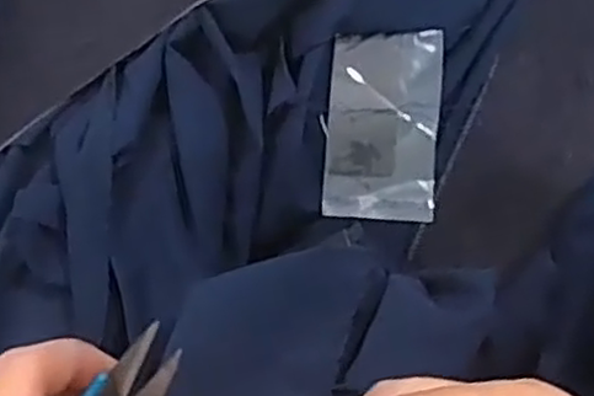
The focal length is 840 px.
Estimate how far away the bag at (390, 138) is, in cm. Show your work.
Endpoints: (393, 34), (381, 222)
Real span ≈ 9.2 cm
Span in the image = √((393 − 381)² + (222 − 34)²) = 188 px
Depth = focal length × real span ÷ span in the image = 840 × 9.2 ÷ 188 = 41.1 cm
